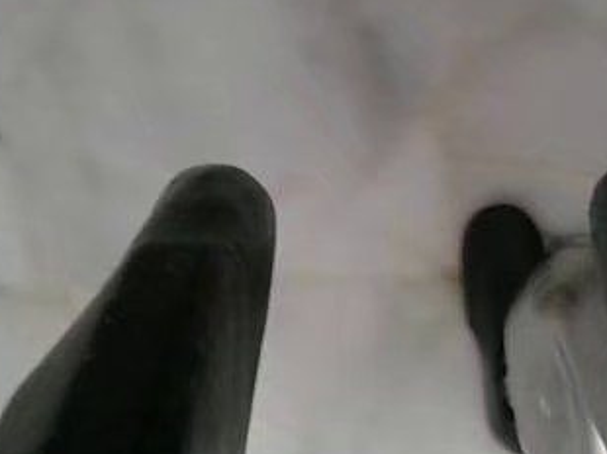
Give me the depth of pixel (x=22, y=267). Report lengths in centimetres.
75.0 cm
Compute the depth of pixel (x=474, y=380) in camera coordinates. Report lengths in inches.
25.6 in
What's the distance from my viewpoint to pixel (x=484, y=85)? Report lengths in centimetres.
63.7 cm
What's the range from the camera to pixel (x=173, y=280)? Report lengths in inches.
2.9 in
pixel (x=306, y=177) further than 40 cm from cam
Yep
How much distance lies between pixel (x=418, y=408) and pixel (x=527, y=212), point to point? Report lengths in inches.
7.3 in
